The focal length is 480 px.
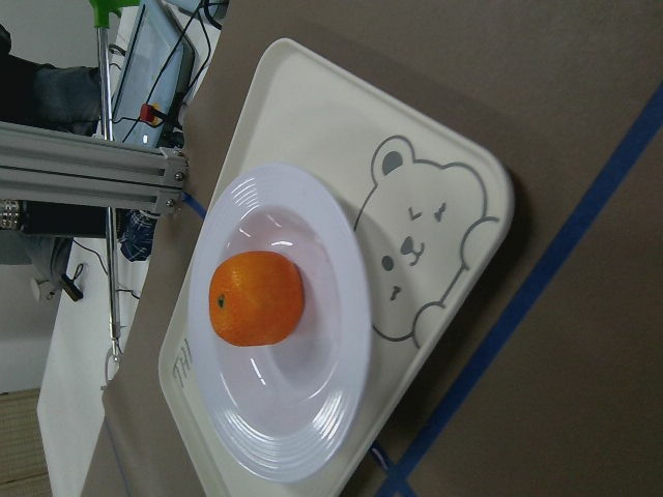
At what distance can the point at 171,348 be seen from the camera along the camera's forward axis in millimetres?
526

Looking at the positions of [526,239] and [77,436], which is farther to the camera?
[77,436]

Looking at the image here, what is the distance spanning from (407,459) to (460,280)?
11.4 cm

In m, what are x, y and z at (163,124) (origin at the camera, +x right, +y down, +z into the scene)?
(-0.278, -0.201, 0.786)

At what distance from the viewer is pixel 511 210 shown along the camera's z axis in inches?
9.33

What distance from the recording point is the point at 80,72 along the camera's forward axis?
1220 millimetres

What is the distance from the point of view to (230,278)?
342 millimetres

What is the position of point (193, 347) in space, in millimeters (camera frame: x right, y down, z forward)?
(-132, 95, 452)

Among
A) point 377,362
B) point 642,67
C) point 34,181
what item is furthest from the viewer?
point 34,181

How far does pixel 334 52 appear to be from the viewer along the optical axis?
0.35 metres

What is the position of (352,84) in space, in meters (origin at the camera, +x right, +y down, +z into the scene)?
(0.014, -0.113, 0.331)

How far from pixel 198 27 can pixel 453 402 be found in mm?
693

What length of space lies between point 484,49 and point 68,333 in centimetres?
132.5

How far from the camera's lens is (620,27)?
0.21 meters

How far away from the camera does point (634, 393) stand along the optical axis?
199 mm

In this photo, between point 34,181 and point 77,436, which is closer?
point 34,181

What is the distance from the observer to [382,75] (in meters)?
0.31

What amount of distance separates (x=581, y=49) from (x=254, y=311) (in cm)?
24.7

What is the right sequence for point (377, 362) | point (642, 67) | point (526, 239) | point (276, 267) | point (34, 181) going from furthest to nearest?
point (34, 181) → point (276, 267) → point (377, 362) → point (526, 239) → point (642, 67)

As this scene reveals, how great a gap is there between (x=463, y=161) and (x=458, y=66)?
0.06 metres

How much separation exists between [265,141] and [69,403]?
1151 millimetres

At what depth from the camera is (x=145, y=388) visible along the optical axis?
0.59 metres

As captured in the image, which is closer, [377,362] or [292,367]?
[377,362]
